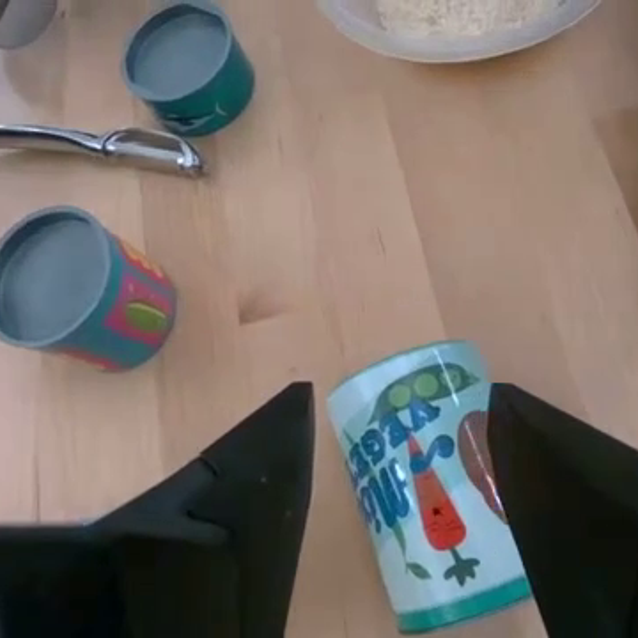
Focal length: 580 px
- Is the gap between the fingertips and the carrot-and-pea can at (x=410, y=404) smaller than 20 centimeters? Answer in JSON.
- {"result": true}
